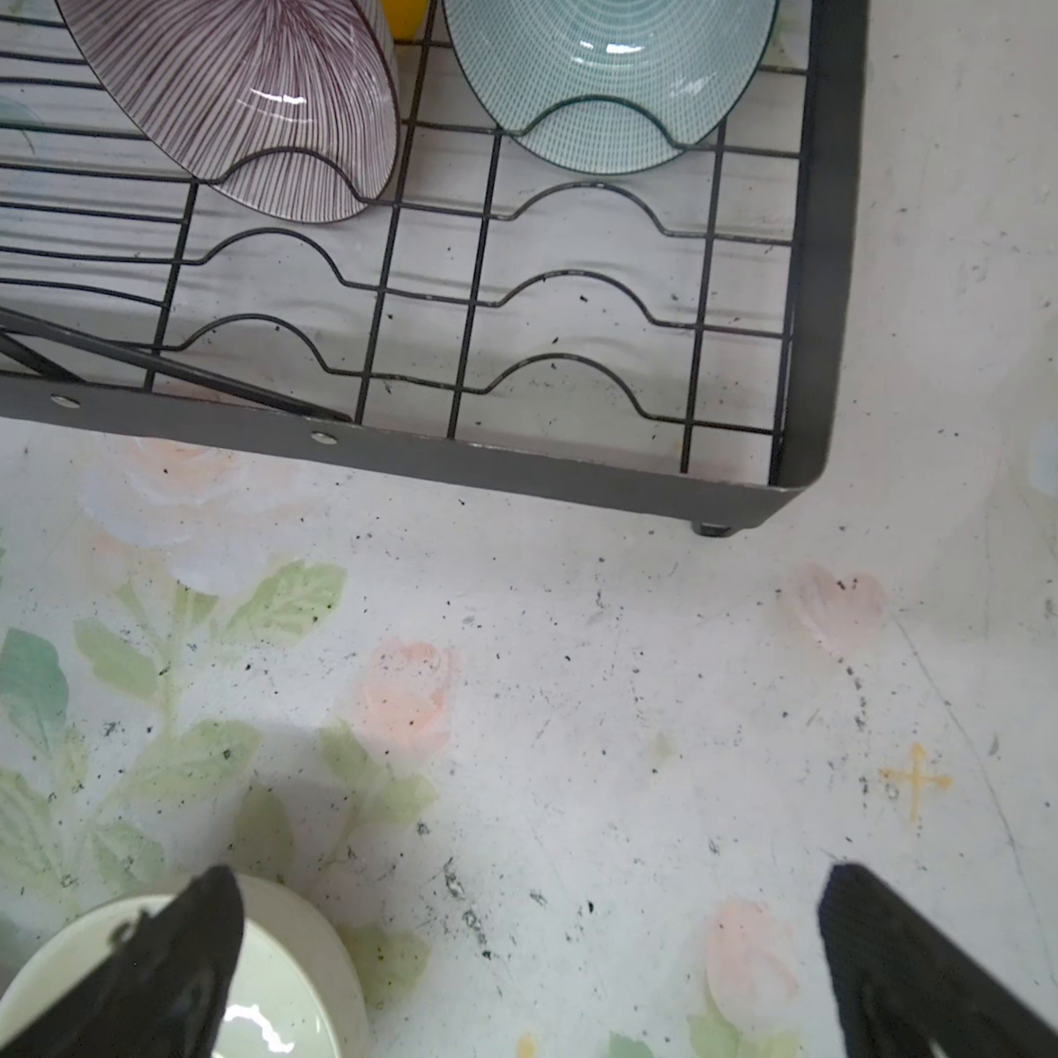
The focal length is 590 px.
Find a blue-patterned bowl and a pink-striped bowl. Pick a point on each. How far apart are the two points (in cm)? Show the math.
Blue-patterned bowl: at (606, 82), depth ≈ 23.8 cm
Pink-striped bowl: at (259, 85), depth ≈ 24.2 cm
Offset across the image ≈ 14.2 cm
Depth offset = 24.2 - 23.8 = 0.4 cm
Total distance = sqrt(offset across the image^2 + depth offset^2) = sqrt(14.2^2 + 0.4^2) = 14.2 cm
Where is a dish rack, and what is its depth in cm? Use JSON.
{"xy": [541, 332], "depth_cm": 25.1}
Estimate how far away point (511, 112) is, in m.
0.238
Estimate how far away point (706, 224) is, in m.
0.254
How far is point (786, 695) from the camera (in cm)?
22.9
